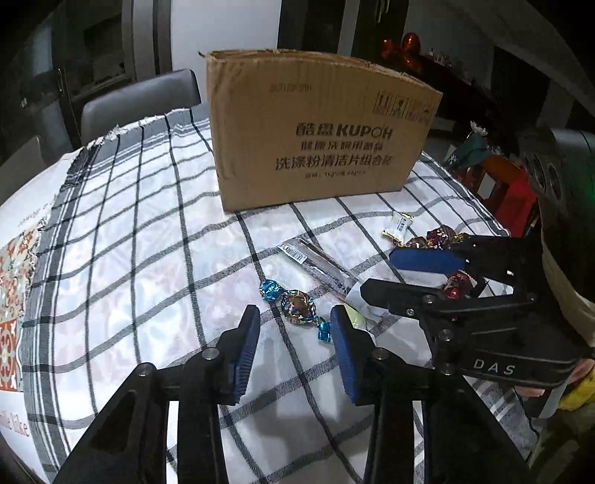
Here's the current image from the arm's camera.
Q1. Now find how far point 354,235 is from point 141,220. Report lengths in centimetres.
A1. 23.2 centimetres

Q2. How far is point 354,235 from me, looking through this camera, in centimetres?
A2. 22.4 centimetres

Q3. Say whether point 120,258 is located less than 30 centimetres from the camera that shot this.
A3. yes

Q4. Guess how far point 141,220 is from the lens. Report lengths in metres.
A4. 0.211 metres

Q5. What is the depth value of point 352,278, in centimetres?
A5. 17.7 centimetres

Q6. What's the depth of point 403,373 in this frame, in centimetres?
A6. 6.7 centimetres

